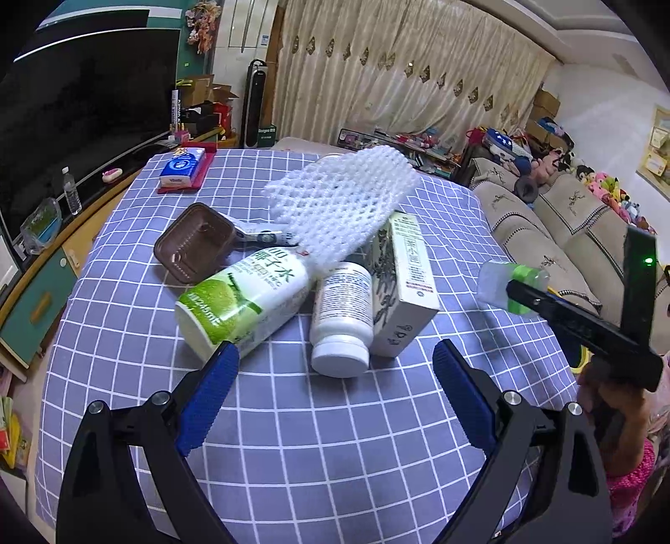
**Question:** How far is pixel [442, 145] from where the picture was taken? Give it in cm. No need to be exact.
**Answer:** Approximately 236 cm

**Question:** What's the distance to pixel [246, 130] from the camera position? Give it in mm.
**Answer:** Approximately 1971 mm

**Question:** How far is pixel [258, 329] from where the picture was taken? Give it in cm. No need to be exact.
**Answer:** Approximately 16 cm

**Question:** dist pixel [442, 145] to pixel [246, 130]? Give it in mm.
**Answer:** Approximately 2018 mm

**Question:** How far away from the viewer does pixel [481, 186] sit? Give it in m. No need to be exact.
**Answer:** Approximately 1.74 m

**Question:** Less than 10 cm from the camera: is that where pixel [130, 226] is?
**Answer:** No

